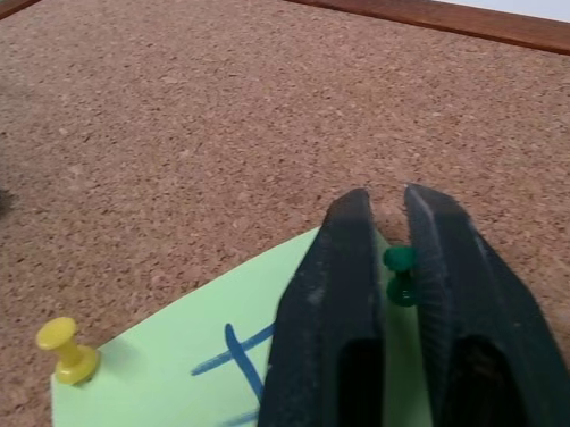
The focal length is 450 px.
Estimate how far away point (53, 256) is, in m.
0.117
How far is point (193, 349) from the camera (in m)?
0.094
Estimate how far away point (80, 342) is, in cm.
9.9
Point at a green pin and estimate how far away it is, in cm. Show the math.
Position in the image: (397, 275)
Endpoints: (398, 244), (401, 305)
Apparent size = √((401 − 398)² + (305 − 244)²) = 61 px
Physical size ≈ 1.3 cm
Distance from the camera = focal length × physical size / apparent size = 450 × 1.3 / 61 = 9.6 cm
